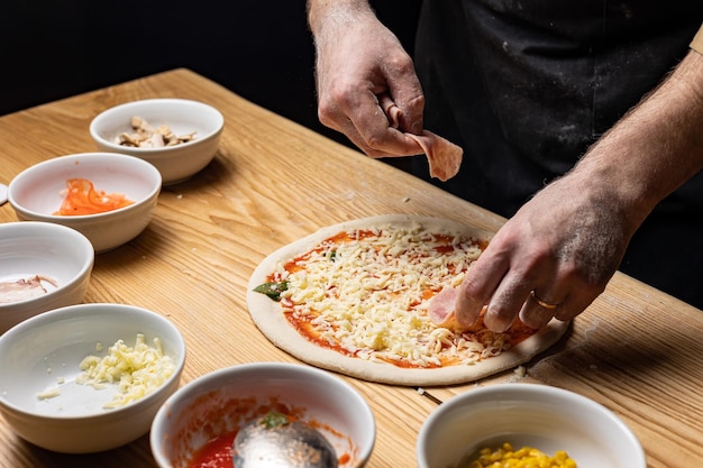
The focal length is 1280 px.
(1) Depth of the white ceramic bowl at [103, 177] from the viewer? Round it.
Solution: 4 feet
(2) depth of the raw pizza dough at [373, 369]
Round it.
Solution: 3 feet
